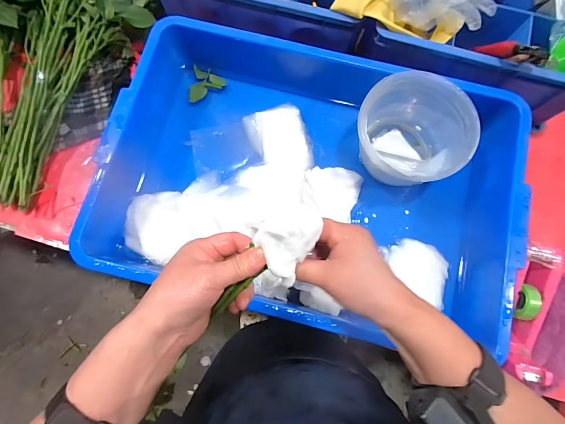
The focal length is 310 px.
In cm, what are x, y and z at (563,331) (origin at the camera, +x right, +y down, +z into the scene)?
(41.5, 17.7, 46.1)

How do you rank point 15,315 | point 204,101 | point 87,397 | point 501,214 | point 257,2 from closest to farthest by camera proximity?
1. point 87,397
2. point 501,214
3. point 257,2
4. point 204,101
5. point 15,315

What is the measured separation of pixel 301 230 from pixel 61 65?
57.0 cm

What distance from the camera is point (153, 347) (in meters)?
0.254

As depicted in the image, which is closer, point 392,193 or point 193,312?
point 193,312

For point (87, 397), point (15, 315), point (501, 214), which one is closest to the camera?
point (87, 397)

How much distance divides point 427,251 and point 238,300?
344mm

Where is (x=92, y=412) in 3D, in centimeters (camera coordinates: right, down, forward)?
(-14.3, 15.1, 23.4)

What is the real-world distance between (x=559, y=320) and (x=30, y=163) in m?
0.868

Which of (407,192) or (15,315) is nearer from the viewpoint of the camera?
(407,192)

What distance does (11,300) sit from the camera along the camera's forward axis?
1347 mm

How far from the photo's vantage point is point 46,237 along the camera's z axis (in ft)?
1.769

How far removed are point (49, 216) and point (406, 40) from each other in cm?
65.3

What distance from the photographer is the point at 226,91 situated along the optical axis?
569 millimetres

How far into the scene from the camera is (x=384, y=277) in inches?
10.77

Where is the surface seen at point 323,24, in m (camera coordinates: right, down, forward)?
(0.063, -0.290, 0.483)

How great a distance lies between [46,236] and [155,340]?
424 millimetres

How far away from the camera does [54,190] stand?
55.0 centimetres

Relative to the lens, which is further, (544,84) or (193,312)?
(544,84)

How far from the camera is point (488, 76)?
0.486 metres

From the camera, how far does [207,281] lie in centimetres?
26.4

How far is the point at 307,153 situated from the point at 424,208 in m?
0.226

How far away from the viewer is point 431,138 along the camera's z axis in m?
0.527
